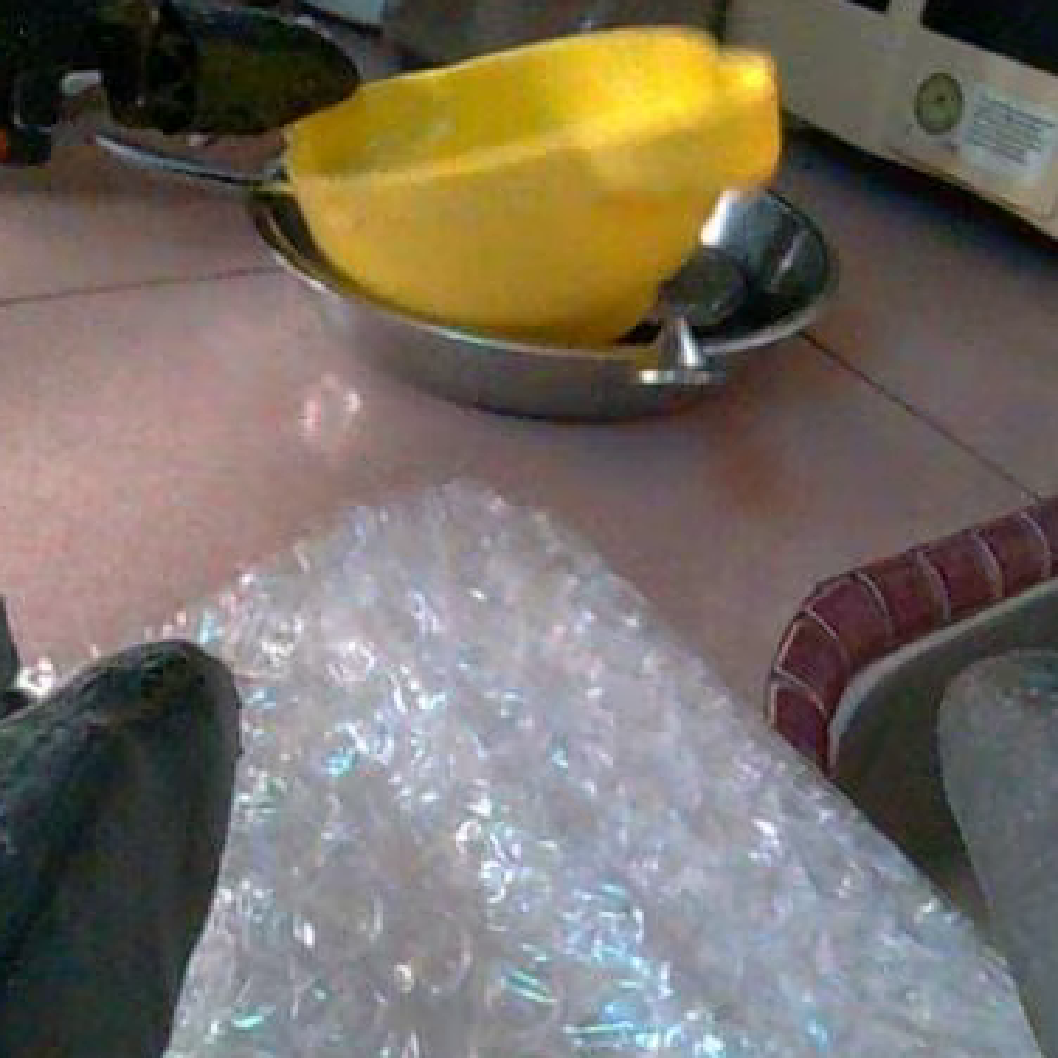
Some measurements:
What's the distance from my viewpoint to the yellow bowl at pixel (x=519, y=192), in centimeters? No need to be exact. Approx. 25cm.
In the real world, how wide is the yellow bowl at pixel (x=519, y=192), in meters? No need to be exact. Approx. 0.11m.
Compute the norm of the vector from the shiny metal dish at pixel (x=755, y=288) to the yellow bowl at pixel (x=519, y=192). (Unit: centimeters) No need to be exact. Approx. 10cm.
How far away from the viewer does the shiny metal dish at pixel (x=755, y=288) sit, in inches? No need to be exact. Approx. 13in.
